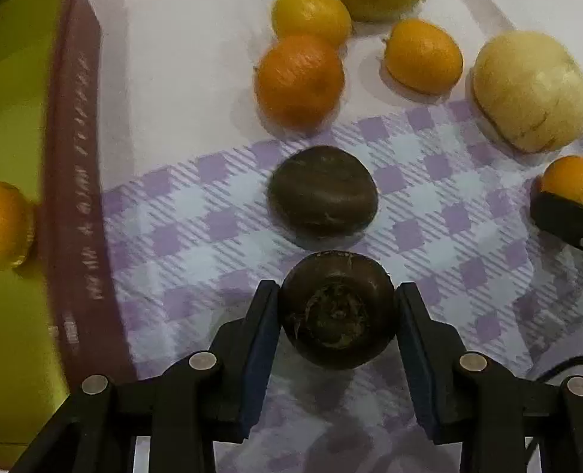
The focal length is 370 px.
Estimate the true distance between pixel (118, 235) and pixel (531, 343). Around 19.5 centimeters
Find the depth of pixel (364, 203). Around 13.1 centimeters
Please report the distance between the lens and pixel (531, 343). Around 14.2 centimeters
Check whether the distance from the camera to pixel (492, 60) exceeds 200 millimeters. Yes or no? No
